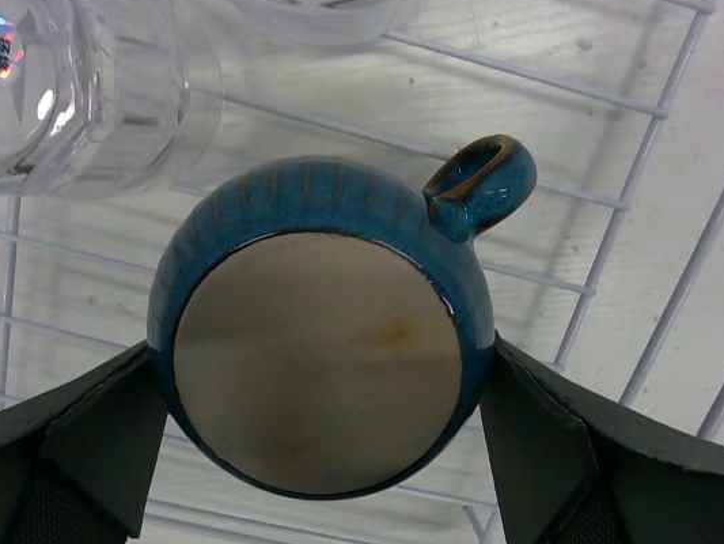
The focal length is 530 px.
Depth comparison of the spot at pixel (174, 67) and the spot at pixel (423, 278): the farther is the spot at pixel (174, 67).
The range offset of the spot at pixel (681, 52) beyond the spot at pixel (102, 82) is 67 mm.
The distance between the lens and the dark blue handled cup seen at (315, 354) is 105 mm.
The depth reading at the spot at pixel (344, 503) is 223 mm.
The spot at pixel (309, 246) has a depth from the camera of 98 mm.
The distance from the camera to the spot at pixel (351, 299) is 101 mm.
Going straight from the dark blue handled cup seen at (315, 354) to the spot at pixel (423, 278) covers 26 mm.
